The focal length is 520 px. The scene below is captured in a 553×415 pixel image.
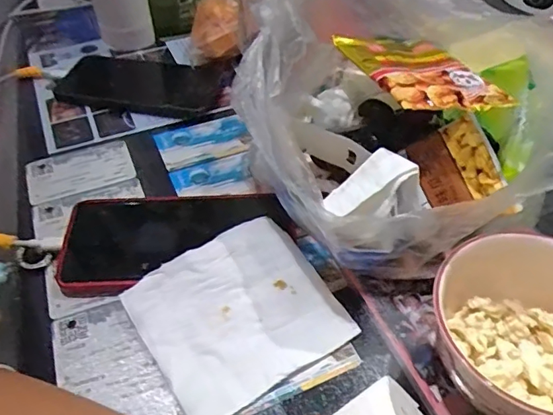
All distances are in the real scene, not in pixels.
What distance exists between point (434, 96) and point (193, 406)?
240mm

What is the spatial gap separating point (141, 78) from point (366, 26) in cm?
26.2

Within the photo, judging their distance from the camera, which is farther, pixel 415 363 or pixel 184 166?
pixel 184 166

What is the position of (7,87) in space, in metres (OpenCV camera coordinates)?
(-0.301, -0.134, 0.584)

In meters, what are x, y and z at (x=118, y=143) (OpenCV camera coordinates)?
(-0.145, -0.059, 0.477)

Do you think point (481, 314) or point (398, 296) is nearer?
point (481, 314)

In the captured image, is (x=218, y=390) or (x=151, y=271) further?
(x=151, y=271)

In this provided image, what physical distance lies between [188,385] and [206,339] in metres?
0.031

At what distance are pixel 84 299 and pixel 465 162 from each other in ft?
0.893

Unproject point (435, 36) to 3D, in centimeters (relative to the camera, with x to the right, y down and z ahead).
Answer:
(11.8, -12.7, 38.7)

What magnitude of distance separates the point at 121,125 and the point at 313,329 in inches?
11.07

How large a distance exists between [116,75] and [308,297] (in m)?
0.340

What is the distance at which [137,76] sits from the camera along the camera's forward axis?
22.02 inches

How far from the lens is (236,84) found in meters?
0.350

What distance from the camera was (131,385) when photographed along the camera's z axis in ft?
1.055

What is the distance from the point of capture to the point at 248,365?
32.9cm

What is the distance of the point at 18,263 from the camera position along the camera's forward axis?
1.253ft

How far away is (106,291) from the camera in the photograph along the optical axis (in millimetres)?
362

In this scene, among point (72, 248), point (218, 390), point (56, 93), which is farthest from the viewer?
point (56, 93)

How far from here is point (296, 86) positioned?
37.3 centimetres

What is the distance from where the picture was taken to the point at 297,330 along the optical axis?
1.126 ft

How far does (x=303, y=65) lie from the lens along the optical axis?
0.363 meters

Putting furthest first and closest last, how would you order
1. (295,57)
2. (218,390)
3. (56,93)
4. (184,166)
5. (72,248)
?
(56,93) → (184,166) → (72,248) → (295,57) → (218,390)
